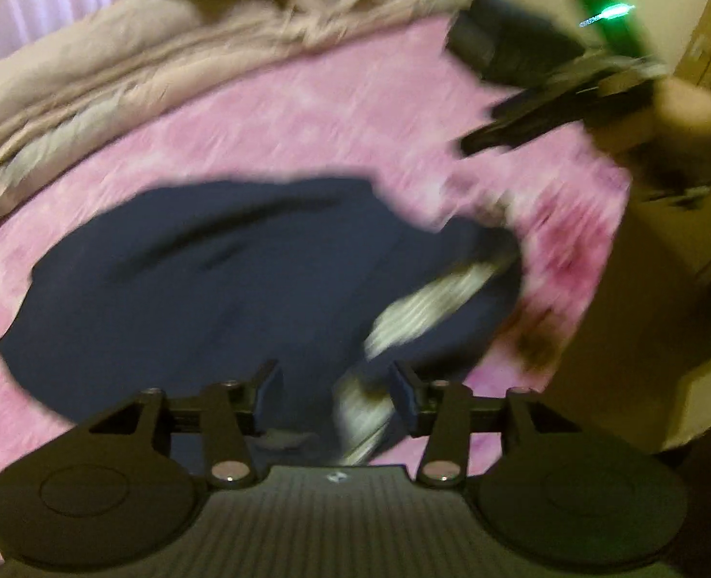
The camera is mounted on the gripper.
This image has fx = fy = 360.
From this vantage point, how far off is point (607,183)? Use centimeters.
I'd estimate 58.4 cm.

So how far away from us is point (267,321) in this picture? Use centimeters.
I'd estimate 34.6 cm.

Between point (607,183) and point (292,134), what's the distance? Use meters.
Roughly 0.638 m in a straight line.

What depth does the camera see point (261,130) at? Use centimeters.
Maybe 49.5 cm.

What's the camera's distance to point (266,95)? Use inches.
21.7 in.

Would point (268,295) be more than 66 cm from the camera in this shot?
No

